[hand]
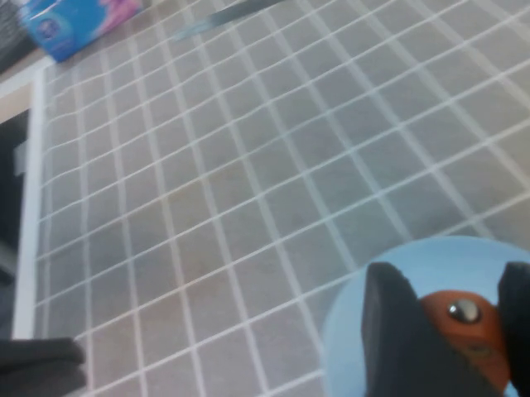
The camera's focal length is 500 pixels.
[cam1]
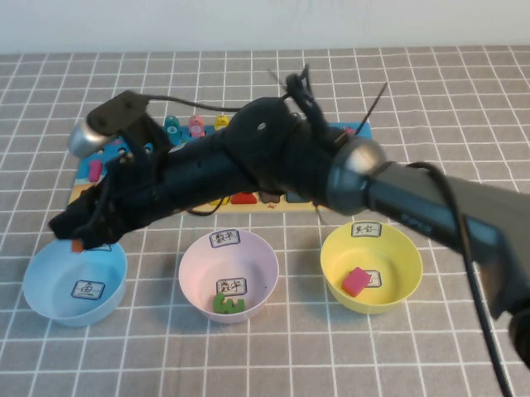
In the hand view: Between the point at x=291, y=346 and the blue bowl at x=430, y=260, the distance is 0.096 m.
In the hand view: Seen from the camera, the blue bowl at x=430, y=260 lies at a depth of 0.258 m.
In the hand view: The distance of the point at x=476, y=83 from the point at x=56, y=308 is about 0.350 m.
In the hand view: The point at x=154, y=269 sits 0.372 m from the camera.
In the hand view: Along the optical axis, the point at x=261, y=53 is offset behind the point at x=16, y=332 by 0.097 m.
